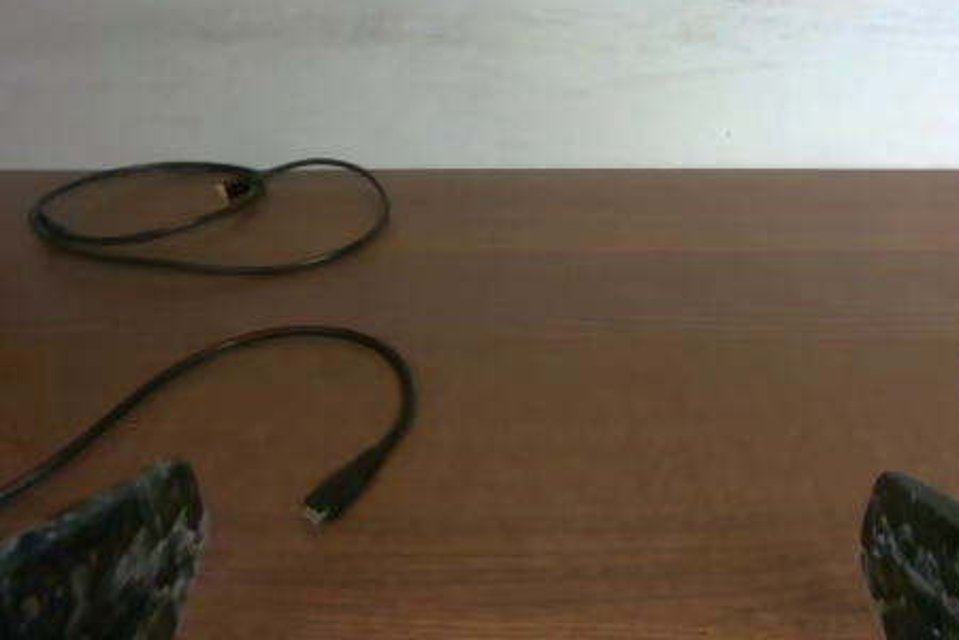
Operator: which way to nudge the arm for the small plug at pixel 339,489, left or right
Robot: I'd say left.
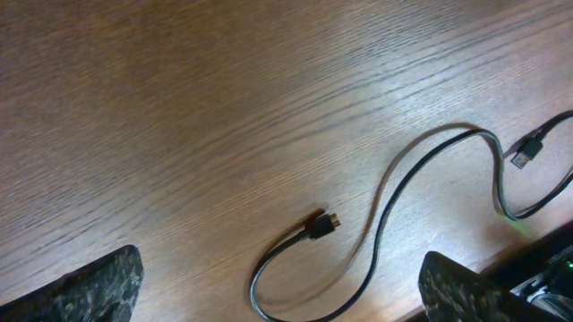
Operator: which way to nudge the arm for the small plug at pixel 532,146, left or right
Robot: I'd say right.
